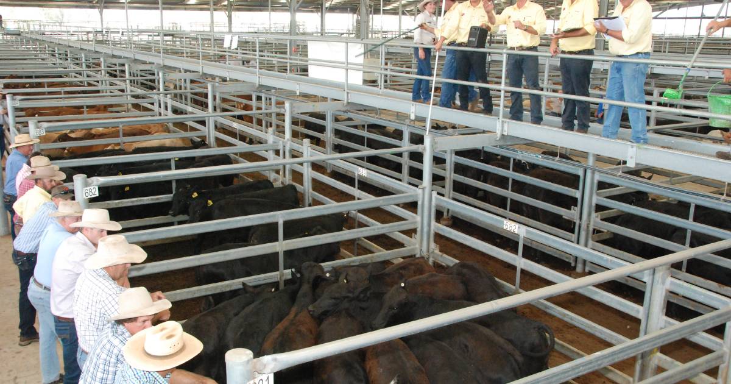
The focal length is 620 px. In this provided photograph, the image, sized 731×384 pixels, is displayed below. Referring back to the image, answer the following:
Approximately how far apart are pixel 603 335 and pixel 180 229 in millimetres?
3301

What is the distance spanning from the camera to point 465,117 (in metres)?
7.04

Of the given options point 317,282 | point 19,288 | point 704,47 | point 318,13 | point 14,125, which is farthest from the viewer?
point 318,13

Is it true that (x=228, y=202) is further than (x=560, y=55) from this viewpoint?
Yes

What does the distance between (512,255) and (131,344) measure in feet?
11.0

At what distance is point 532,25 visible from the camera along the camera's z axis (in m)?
6.95

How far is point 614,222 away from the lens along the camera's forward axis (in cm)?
903

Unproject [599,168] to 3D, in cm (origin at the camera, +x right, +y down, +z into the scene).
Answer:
(297, -30, 784)

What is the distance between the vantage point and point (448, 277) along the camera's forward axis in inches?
212

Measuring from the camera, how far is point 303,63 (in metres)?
10.8

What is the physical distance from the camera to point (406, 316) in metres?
4.90

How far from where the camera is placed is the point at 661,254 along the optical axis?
325 inches

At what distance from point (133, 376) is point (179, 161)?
7157 millimetres

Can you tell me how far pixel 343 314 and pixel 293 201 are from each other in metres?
3.47

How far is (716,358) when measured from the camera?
3871 millimetres

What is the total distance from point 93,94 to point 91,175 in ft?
10.8

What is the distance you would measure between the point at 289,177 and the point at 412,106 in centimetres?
217

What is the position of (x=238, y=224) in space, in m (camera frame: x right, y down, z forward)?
(-1.05, 0.27, 5.09)

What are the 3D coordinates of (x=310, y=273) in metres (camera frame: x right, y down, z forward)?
(-0.47, 0.69, 5.27)

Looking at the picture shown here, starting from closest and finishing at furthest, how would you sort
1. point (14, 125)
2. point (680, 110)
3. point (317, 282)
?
point (680, 110), point (317, 282), point (14, 125)

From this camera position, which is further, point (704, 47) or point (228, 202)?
point (704, 47)

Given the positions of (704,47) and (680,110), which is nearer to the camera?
(680,110)

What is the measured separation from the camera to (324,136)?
13680mm
